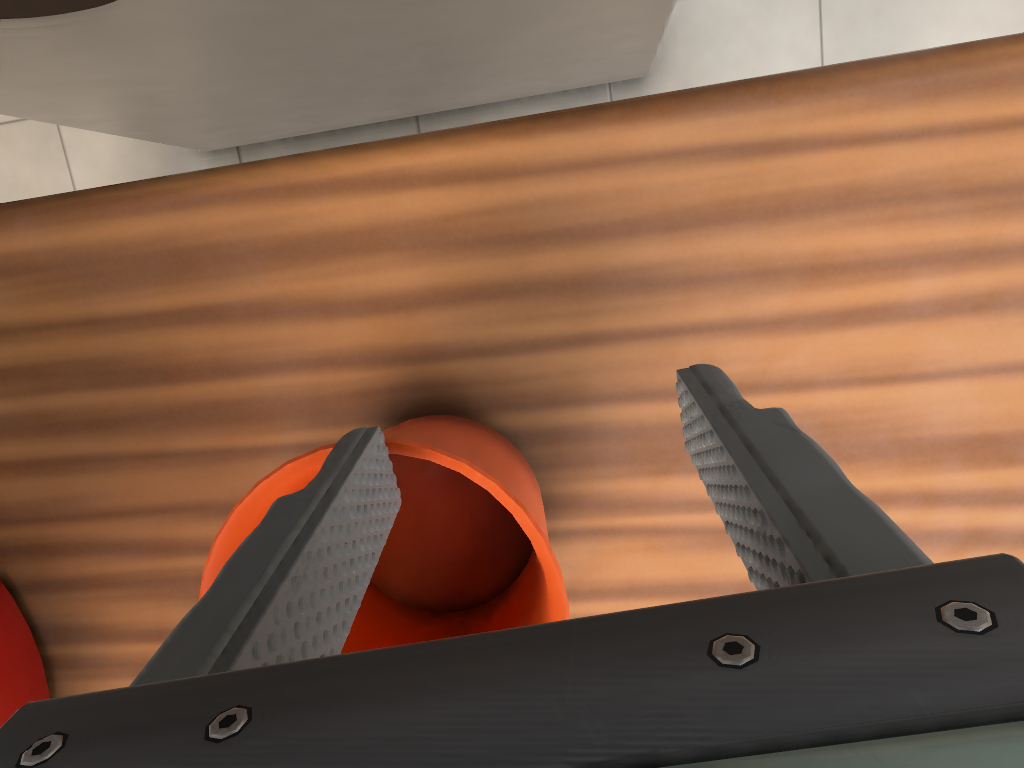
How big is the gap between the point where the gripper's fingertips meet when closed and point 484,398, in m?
0.112

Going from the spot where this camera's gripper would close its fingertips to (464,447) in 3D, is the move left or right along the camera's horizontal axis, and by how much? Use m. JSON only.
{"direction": "left", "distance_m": 0.021}

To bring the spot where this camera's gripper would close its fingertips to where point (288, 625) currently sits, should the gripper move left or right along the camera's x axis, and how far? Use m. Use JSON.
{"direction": "left", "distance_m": 0.043}

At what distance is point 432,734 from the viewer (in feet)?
0.204

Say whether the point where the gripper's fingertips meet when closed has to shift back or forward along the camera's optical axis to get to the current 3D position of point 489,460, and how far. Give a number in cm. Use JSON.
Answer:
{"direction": "forward", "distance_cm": 4.0}

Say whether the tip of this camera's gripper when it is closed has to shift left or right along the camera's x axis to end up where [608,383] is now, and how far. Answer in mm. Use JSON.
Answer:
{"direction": "right", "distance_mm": 35}

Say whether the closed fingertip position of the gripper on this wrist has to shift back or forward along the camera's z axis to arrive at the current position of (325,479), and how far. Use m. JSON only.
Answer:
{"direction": "back", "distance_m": 0.031}

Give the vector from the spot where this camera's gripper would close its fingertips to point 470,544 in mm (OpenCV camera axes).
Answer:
(-24, 56, 115)

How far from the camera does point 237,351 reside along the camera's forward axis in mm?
303

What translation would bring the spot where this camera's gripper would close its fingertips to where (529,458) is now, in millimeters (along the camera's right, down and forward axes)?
(2, 18, 114)

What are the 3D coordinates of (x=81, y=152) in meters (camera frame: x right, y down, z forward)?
(-0.715, -0.385, 1.140)

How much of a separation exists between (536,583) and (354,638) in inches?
2.87

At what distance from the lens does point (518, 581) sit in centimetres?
29.5

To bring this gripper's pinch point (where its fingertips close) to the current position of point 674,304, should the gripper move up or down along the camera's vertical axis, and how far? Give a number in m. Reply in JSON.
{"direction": "up", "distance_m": 0.047}

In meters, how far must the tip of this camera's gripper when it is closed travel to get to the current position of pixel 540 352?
0.107

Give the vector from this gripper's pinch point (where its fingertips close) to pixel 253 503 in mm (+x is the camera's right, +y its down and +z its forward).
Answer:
(-79, 19, 9)

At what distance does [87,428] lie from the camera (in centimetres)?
32.1

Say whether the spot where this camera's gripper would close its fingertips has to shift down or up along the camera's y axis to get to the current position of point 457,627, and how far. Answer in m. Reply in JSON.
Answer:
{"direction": "down", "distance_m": 0.087}

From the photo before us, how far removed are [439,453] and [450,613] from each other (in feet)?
0.463
